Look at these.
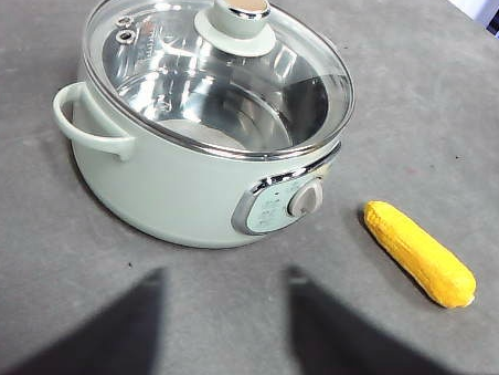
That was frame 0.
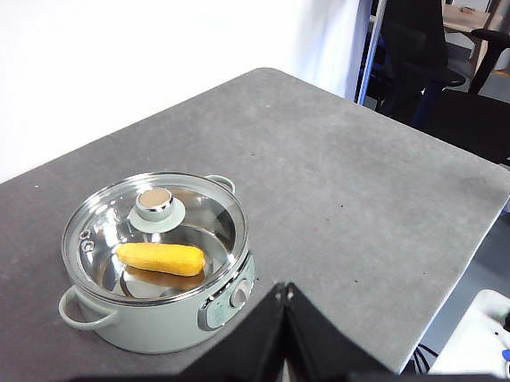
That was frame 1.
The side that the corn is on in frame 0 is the right.
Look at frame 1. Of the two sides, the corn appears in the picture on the left.
